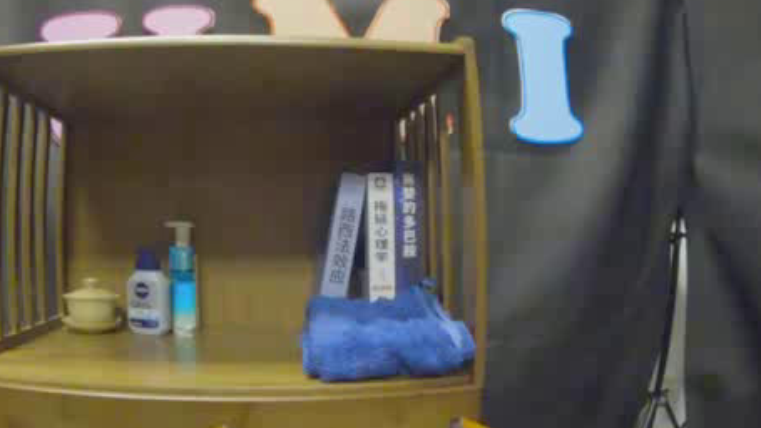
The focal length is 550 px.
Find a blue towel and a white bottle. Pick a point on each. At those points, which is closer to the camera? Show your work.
Blue towel: pixel (370, 340), depth ≈ 51.9 cm
White bottle: pixel (148, 298), depth ≈ 74.5 cm
Comparison: 51.9 < 74.5
Closer to the camera: blue towel
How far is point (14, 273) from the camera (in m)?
0.636
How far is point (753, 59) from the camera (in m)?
0.925
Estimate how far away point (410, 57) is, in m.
0.585
